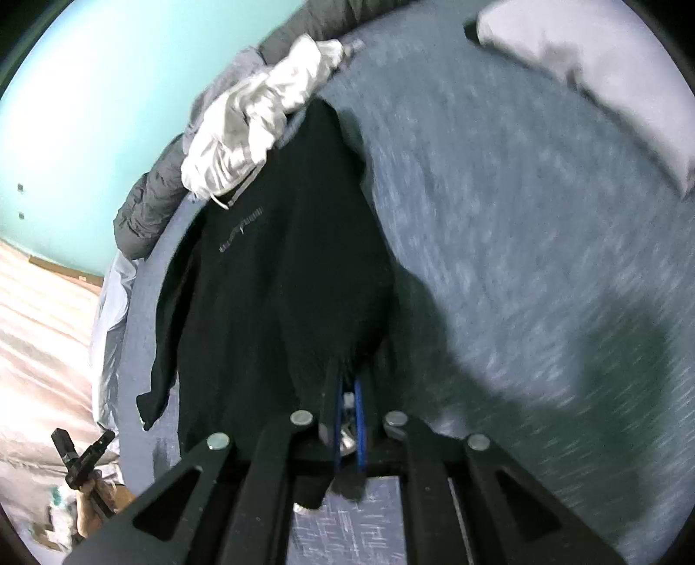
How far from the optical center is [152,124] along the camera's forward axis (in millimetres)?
808

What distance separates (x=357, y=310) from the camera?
19.4 cm

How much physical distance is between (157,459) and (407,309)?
67.6cm

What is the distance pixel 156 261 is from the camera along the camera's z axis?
86.0 cm

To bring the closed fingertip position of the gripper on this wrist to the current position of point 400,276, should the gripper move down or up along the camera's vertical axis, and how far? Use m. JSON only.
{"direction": "up", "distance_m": 0.055}

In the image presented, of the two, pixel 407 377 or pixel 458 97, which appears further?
pixel 458 97

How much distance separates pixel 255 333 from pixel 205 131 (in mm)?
470

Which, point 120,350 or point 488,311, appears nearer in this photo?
point 488,311

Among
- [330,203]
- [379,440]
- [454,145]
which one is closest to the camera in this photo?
[379,440]

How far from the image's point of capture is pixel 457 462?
0.064 m

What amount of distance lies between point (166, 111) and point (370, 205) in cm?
126.6

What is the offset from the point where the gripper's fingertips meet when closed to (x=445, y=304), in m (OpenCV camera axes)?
(0.068, -0.033, 0.050)

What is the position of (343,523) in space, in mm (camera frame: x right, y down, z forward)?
(-2, 180, 159)

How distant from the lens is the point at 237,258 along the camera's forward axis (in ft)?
1.249

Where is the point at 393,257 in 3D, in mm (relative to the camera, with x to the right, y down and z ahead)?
(40, -36, 224)

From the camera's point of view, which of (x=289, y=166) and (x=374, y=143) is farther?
(x=289, y=166)

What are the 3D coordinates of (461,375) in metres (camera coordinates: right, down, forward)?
(0.073, 0.048, 0.154)

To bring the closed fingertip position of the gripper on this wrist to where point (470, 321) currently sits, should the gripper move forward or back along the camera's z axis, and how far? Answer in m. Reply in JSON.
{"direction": "forward", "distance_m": 0.033}

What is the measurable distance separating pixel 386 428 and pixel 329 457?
0.068 feet

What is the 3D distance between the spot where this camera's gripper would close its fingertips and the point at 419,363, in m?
0.068

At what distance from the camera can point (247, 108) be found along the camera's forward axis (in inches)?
16.73

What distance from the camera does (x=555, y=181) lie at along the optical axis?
0.462 feet

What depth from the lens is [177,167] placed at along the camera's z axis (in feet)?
2.433

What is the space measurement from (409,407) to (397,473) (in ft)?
0.354

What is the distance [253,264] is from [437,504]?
0.338m

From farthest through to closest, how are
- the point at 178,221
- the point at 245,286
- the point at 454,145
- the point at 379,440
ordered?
1. the point at 178,221
2. the point at 245,286
3. the point at 454,145
4. the point at 379,440

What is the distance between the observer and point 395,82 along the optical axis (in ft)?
0.995
